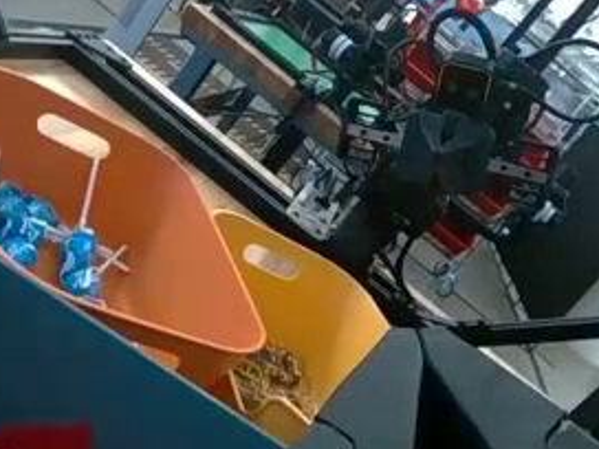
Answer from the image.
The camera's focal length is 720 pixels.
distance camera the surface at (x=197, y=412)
298 millimetres

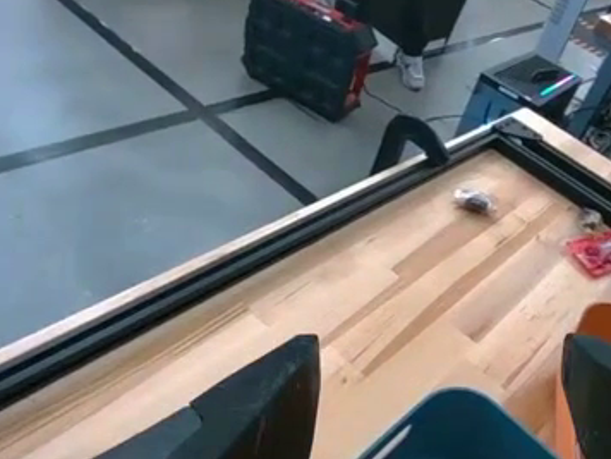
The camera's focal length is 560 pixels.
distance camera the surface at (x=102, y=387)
410 millimetres

